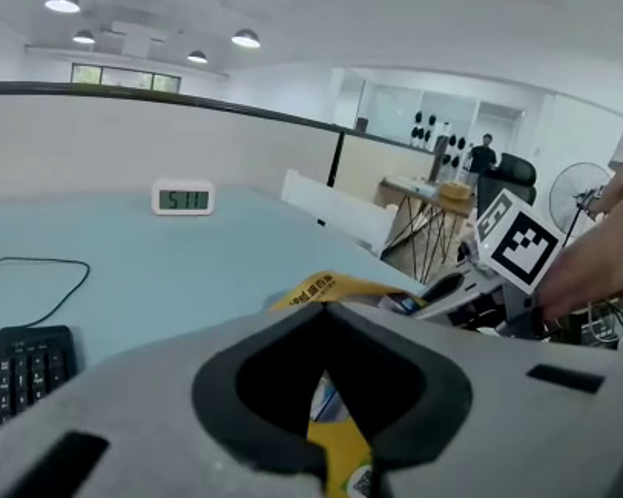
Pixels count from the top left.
Camera-to-small digital clock near (183, 201) range, in m? Reply in plain English. Answer: Approximately 0.47m.
how far apart pixel (487, 13) and pixel (129, 337)
Report lengths in m. Reply in plain English. Answer: That's roughly 4.02m.
Could you estimate how far pixel (327, 112) is from the camera, in m? Reply in plain English. Answer: The depth is 3.91m.
Which is nearer to the camera, would you say: pixel (129, 337) or pixel (410, 175)? Reply in plain English. Answer: The nearer one is pixel (129, 337).
Is distance camera to pixel (487, 13) smaller than 1m? Answer: No.
From where this photo was taken, how far away is pixel (421, 253), in m? Reply in plain English. Answer: I'd say 2.27m.
Say which is nearer to the lens: pixel (412, 29) or pixel (496, 68). Reply in plain English. Answer: Looks like pixel (496, 68).
How long would a straight line from the small digital clock near (183, 201) to pixel (410, 175) be, in m? Reply in plain English. Answer: I get 1.91m.
